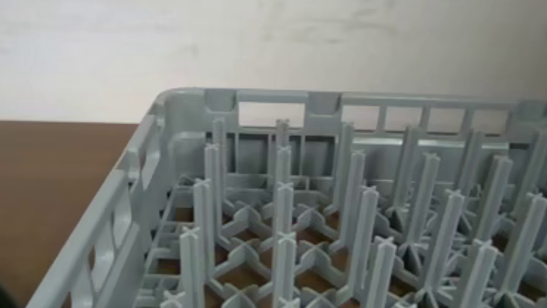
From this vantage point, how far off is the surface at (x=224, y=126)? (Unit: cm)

45.3

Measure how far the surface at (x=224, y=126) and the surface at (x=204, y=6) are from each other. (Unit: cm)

19.0

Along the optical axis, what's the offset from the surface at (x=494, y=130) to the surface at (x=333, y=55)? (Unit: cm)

14.1

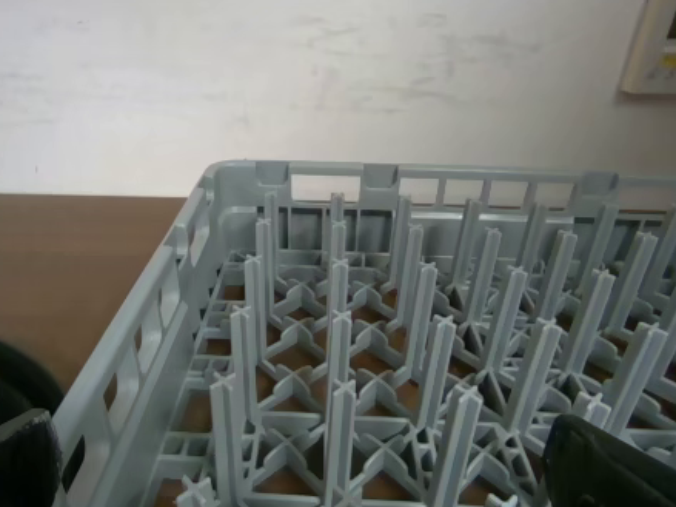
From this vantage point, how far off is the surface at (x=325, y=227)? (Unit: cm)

46.2

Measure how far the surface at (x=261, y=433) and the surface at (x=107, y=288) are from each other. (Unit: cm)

23.6

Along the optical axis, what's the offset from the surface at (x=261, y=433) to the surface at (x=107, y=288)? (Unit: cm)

15.2

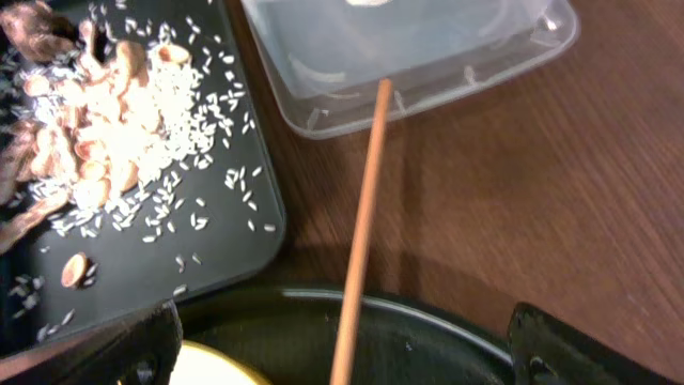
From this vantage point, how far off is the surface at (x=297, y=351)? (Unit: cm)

17.6

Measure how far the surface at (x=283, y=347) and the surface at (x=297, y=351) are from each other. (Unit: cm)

0.8

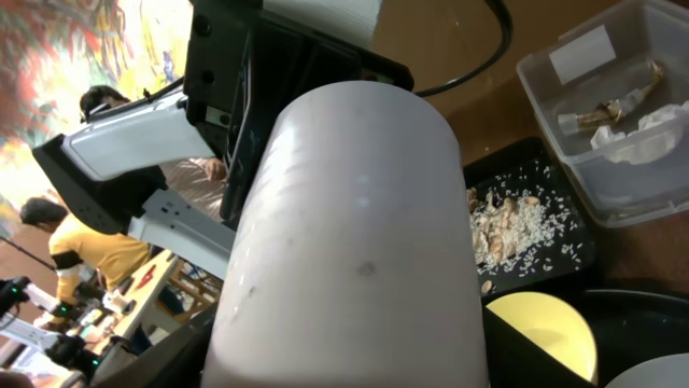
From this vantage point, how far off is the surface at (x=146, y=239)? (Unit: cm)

42.7

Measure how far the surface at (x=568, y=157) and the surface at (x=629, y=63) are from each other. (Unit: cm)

33.3

